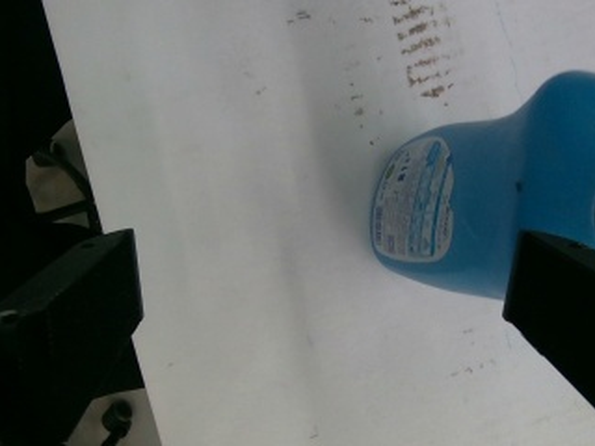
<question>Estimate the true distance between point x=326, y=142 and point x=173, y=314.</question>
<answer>roughly 15.5 cm</answer>
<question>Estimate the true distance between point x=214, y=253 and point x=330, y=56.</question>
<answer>roughly 15.4 cm</answer>
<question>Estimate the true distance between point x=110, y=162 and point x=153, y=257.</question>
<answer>roughly 6.8 cm</answer>
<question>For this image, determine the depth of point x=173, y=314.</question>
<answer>Roughly 26.8 cm from the viewpoint.</answer>
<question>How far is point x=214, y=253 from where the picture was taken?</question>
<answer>Roughly 26.9 cm from the viewpoint.</answer>
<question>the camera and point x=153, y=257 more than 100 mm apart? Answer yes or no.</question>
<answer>yes</answer>
